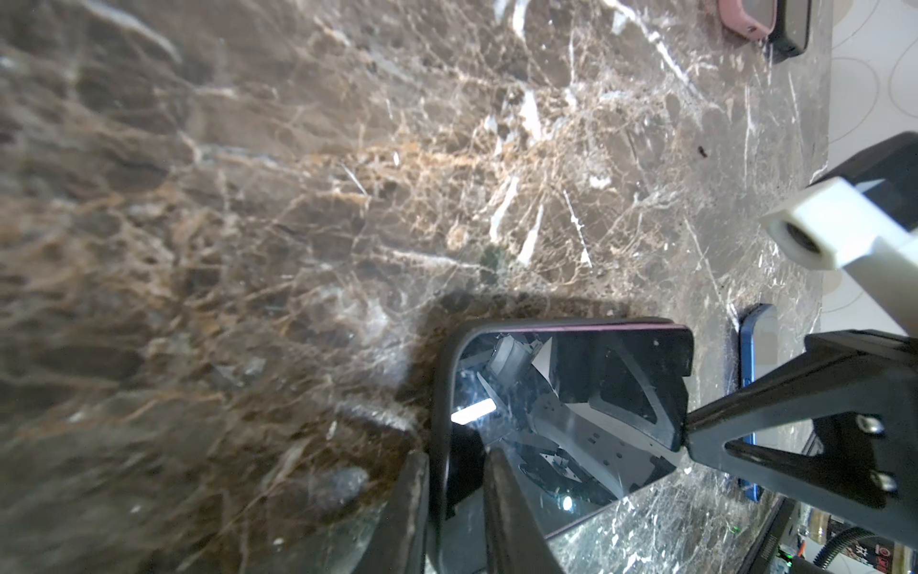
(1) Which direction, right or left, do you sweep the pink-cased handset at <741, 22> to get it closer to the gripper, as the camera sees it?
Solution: left
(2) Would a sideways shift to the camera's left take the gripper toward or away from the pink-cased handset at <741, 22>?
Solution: away from
